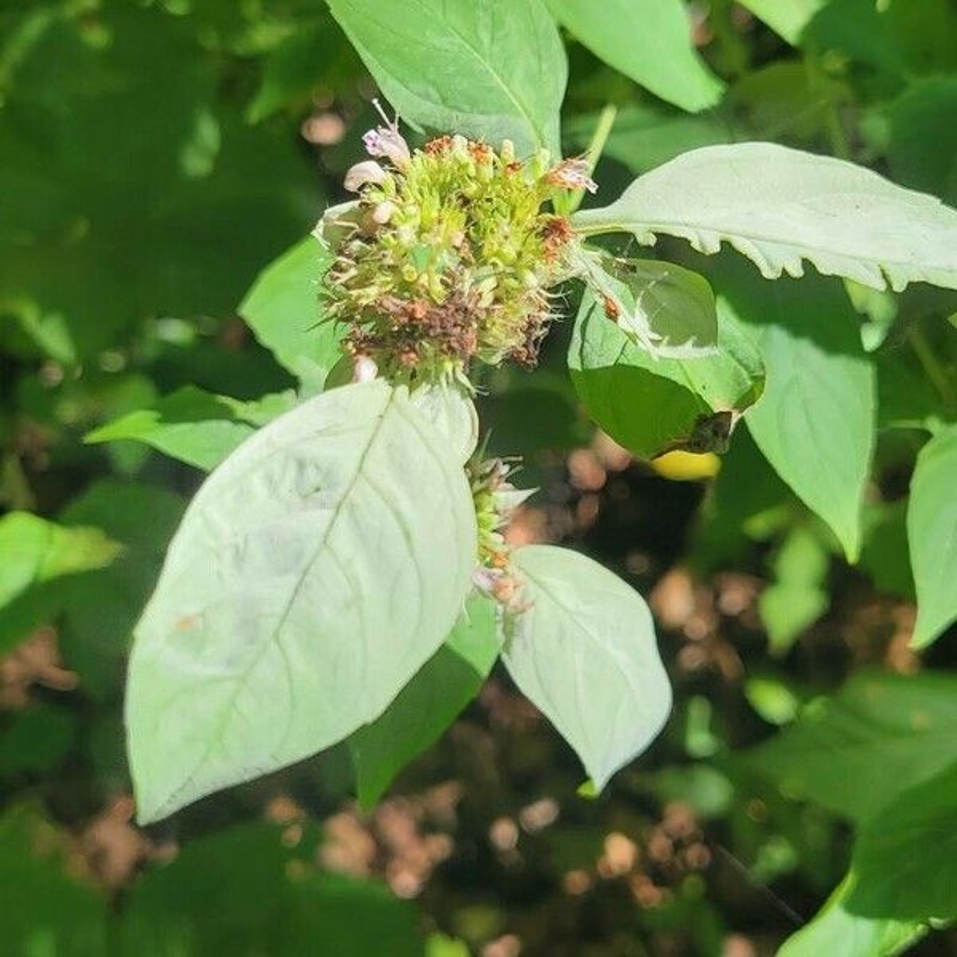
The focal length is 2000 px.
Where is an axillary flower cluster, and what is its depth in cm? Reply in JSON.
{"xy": [448, 254], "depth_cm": 19.9}
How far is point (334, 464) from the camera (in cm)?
18.7
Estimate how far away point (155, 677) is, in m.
0.17
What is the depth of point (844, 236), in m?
0.19
